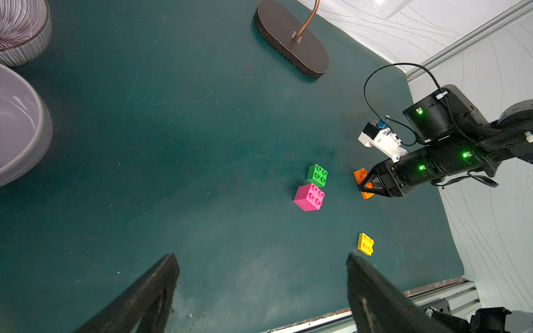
**What's the approach-axis offset to the green square brick seen at <317, 175> from the fingertips, in cm? Round it.**
24

**How far left/right must the TCP travel to sit in line with the pink brick seen at <309, 196>, in cm? Round it. Count right as positive.**
8

**How far left or right of the fingertips is the green square brick seen at <317, 175>, in cm? Round it. Count right as positive.**
10

